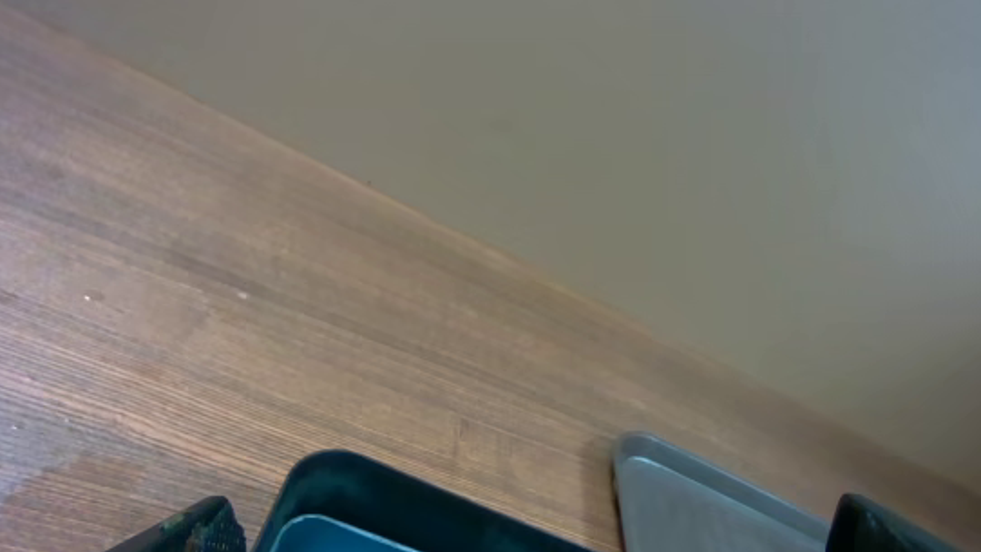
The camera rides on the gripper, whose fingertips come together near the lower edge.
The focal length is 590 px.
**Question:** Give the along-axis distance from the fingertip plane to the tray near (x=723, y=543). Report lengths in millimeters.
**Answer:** About 240 millimeters.

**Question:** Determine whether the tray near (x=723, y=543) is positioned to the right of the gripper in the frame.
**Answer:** Yes.

